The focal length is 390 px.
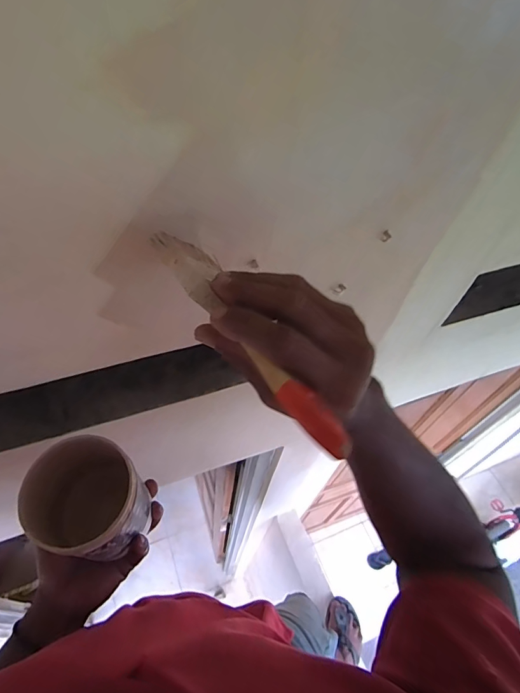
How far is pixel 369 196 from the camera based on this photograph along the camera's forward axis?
0.379m

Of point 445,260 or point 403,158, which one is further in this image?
point 445,260

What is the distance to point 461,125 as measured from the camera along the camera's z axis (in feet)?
1.155

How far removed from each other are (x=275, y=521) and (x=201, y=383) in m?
1.078

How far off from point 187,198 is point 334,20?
14.9 cm

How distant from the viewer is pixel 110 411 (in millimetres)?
524

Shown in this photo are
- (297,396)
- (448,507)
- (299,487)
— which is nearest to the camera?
(297,396)

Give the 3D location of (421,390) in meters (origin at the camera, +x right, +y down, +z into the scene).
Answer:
(0.376, 0.102, 0.938)

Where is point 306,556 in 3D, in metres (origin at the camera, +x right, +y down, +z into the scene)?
(0.156, 0.711, 1.359)

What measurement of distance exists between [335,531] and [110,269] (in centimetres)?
258.6

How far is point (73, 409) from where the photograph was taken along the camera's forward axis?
0.515m

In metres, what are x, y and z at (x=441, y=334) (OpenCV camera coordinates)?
(0.329, -0.024, 0.727)

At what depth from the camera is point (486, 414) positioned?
5.564 feet

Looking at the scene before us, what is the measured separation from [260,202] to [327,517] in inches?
100.84

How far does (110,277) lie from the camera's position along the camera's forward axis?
13.26 inches

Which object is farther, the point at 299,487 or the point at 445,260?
the point at 299,487

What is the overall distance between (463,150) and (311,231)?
0.524 feet

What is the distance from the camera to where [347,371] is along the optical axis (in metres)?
0.224

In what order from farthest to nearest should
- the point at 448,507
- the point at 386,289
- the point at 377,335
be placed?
the point at 377,335, the point at 386,289, the point at 448,507

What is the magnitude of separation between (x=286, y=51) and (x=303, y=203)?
12.2cm

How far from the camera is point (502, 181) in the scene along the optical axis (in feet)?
1.409

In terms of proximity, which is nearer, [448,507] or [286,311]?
[286,311]

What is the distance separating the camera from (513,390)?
1.546m
